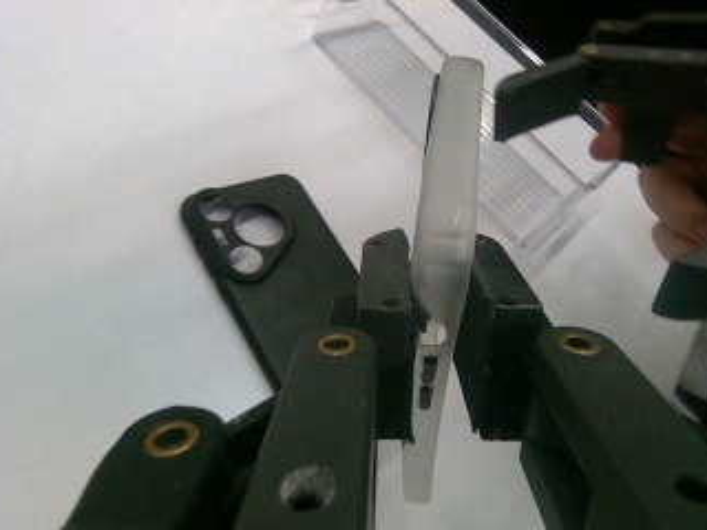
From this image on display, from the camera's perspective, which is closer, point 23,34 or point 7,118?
point 7,118

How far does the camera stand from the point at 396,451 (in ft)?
0.806

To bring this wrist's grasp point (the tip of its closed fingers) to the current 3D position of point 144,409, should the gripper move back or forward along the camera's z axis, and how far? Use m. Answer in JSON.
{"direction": "forward", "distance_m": 0.103}

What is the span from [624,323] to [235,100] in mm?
333

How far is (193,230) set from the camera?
10.37 inches

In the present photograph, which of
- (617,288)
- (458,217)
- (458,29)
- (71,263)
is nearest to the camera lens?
(458,217)

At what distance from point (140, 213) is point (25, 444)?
123 mm

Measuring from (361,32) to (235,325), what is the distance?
12.18 inches

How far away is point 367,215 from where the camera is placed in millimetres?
324

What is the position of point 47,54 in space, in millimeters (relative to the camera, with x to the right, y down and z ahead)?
(-186, -129, 301)

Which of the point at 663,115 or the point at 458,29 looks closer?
the point at 663,115

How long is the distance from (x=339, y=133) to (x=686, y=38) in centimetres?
22.5

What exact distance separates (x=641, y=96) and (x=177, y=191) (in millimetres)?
237

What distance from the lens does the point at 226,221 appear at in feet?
0.881

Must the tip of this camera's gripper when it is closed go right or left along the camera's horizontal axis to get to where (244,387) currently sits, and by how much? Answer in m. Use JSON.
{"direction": "left", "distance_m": 0.068}

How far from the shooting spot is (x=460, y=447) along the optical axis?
0.850ft

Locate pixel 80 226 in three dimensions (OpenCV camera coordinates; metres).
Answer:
(-0.139, -0.020, 0.251)

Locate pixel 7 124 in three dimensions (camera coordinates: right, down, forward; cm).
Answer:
(-18.6, -7.6, 26.7)

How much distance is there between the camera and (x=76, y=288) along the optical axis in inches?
9.22

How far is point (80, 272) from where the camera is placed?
0.239 meters

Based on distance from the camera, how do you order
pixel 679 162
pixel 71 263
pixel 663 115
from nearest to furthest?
pixel 663 115 < pixel 679 162 < pixel 71 263

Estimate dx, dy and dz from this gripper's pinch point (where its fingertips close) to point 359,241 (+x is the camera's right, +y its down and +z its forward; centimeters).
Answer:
(-1.1, -2.2, 19.7)

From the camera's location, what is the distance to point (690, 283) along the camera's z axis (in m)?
0.114

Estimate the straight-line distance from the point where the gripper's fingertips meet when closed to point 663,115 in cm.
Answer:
14.7

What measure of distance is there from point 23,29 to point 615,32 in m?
0.335

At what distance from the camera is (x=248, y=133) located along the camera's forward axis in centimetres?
32.5

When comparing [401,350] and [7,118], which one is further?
[7,118]
